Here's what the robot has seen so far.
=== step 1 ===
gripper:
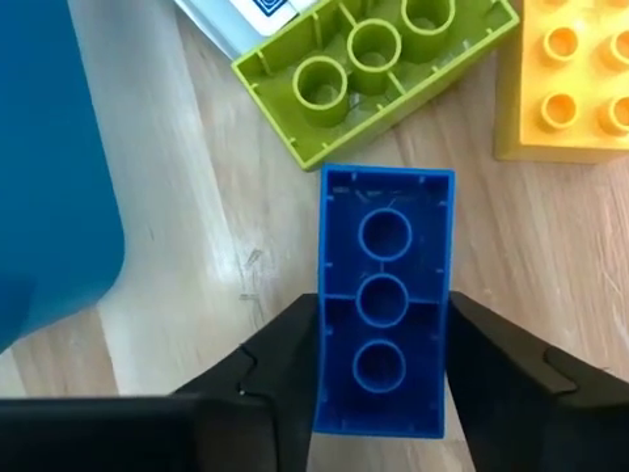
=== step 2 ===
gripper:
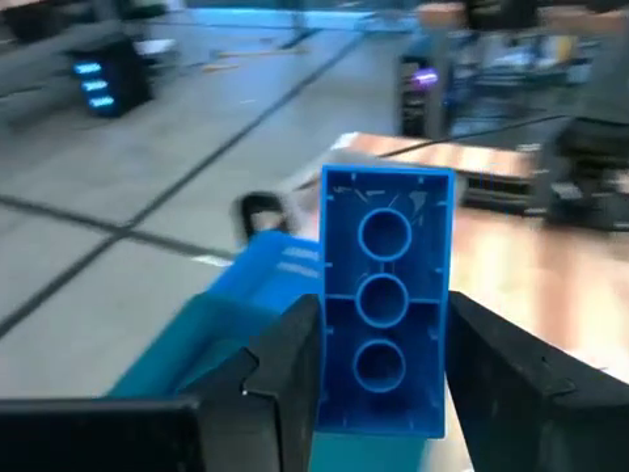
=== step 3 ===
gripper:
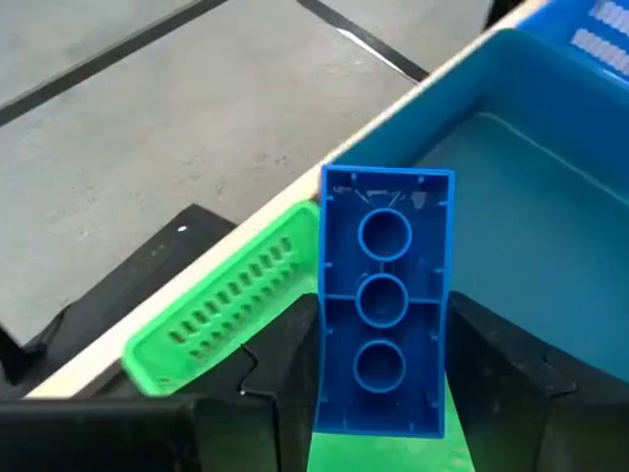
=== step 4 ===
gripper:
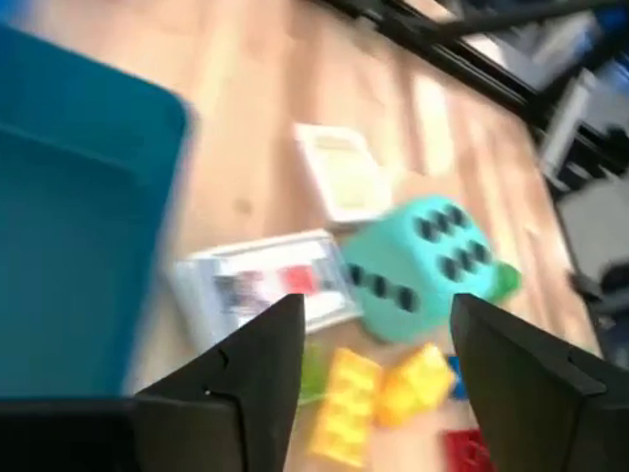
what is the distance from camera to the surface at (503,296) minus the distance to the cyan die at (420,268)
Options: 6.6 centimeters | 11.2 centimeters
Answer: 11.2 centimeters
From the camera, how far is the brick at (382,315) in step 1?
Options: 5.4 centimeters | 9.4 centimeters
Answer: 9.4 centimeters
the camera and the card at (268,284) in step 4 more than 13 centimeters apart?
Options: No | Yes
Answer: Yes
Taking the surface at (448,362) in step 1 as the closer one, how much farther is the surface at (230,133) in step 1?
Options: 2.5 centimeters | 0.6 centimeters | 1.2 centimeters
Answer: 2.5 centimeters
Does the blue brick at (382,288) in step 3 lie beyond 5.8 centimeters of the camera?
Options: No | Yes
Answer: Yes
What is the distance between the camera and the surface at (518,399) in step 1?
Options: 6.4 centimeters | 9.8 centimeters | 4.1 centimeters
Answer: 6.4 centimeters
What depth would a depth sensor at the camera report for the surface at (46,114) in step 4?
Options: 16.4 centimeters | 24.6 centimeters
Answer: 24.6 centimeters
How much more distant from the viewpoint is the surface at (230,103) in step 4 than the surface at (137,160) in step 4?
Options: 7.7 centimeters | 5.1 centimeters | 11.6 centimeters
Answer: 7.7 centimeters
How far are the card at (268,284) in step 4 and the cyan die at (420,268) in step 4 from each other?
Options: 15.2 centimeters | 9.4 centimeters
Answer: 9.4 centimeters
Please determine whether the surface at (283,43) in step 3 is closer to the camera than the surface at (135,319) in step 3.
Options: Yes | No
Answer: No
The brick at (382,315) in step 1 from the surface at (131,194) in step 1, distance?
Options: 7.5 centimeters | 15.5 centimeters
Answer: 7.5 centimeters
